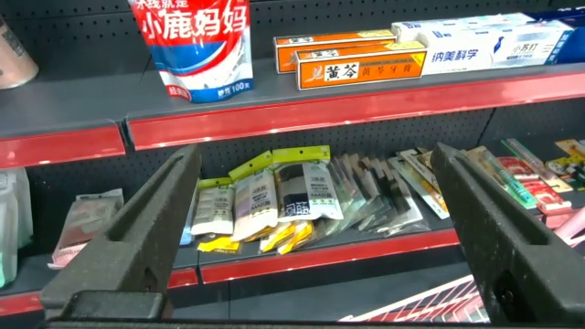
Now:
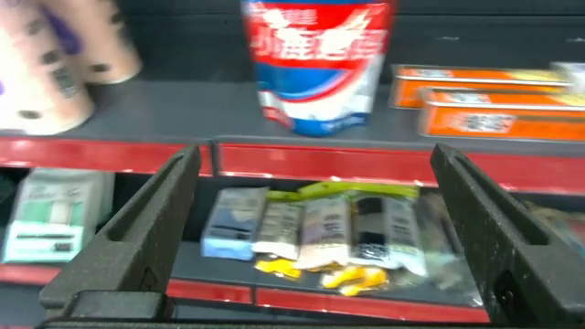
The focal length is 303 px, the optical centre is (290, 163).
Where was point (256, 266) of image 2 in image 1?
[198, 248]
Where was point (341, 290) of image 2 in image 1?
[277, 250]
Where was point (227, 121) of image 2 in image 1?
[131, 103]
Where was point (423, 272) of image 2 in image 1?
[341, 217]
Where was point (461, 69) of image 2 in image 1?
[319, 35]
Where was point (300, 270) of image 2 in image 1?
[238, 242]
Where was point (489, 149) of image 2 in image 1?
[346, 91]
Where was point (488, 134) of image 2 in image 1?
[344, 81]
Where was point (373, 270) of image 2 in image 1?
[301, 226]
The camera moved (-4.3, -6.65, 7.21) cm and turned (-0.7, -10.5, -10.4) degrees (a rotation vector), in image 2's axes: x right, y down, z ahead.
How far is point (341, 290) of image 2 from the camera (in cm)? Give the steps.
Match in image 1: (277, 250)
Lens distortion: small
Corrected for the turn = (277, 250) rotated by (0.7, 10.5, 10.4) degrees = (317, 248)
Parallax in y = 248 - 290 = -42 px
Pixels from centre = 248 - 163 = 85 px
Depth = (focal length * move down - pixels from centre * move ahead) / parallax = (303 * (-6.65) - 85 * 7.21) / (-42) = (-2014.95 - 612.85) / (-42) = -2627.8 / (-42) = 62.6 cm
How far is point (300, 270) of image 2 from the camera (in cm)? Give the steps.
Match in image 1: (238, 242)
Lens distortion: small
Corrected for the turn = (238, 242) rotated by (0.7, 10.5, 10.4) degrees = (281, 231)
Parallax in y = 231 - 270 = -39 px
Pixels from centre = 231 - 163 = 68 px
Depth = (focal length * move down - pixels from centre * move ahead) / parallax = (303 * (-6.65) - 68 * 7.21) / (-39) = (-2014.95 - 490.28) / (-39) = -2505.23 / (-39) = 64.2 cm
